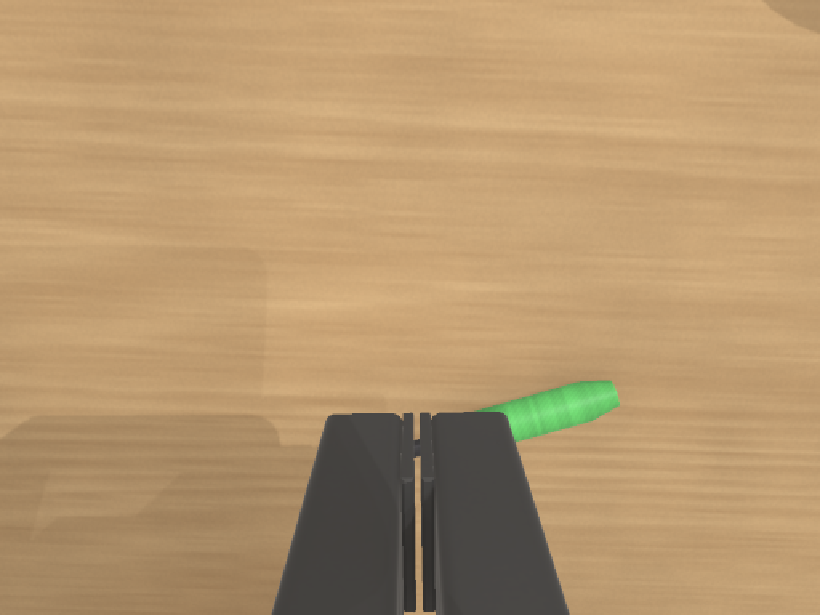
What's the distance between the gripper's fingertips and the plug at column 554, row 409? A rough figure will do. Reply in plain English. The distance separating the plug at column 554, row 409 from the fingertips is 6 cm.
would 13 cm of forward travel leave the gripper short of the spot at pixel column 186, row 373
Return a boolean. False
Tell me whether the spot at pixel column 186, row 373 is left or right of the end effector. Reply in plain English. The spot at pixel column 186, row 373 is positioned to the gripper's left.
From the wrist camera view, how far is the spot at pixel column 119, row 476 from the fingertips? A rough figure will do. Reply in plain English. The spot at pixel column 119, row 476 is located 10 cm from the end effector's fingertips.
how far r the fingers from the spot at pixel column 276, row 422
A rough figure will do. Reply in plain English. Distance from the fingertips to the spot at pixel column 276, row 422: 7 cm.
